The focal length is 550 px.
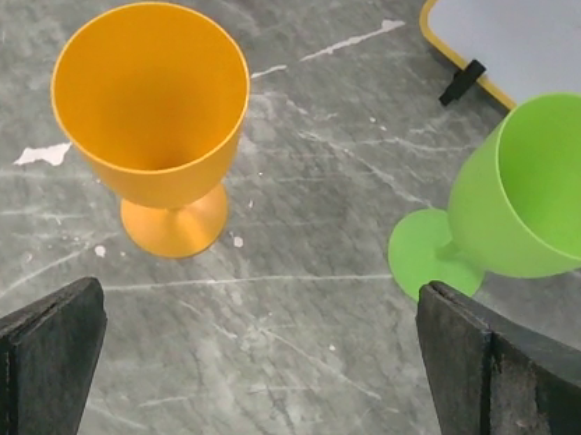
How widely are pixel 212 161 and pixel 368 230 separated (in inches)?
7.75

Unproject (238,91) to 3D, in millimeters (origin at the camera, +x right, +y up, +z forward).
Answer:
(-24, 59, 256)

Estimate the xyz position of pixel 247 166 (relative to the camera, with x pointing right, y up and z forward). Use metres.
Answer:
(-0.032, 0.038, 0.406)

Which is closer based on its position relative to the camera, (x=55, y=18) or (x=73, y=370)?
(x=73, y=370)

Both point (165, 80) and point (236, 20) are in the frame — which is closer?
point (165, 80)

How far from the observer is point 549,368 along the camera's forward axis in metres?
0.085

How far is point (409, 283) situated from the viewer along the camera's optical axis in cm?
39.5

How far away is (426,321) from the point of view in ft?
0.467

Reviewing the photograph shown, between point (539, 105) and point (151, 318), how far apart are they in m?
0.264

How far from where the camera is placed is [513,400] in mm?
92

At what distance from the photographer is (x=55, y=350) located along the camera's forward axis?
4.40 inches

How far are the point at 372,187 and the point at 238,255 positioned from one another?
0.114 metres

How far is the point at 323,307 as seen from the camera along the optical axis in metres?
0.383

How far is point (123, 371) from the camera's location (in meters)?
0.351

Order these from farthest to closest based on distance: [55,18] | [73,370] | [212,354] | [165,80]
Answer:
[55,18] > [212,354] > [165,80] > [73,370]

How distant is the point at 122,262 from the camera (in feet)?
1.219

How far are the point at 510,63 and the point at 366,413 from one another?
27.9 centimetres

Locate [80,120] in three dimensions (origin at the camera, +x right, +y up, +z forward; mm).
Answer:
(-96, 45, 250)

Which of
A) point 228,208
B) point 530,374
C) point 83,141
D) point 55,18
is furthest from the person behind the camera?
point 55,18

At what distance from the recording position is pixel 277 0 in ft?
1.487

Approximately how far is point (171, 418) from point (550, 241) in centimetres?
25.4

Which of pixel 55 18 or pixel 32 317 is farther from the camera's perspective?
pixel 55 18

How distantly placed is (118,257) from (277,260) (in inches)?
4.31
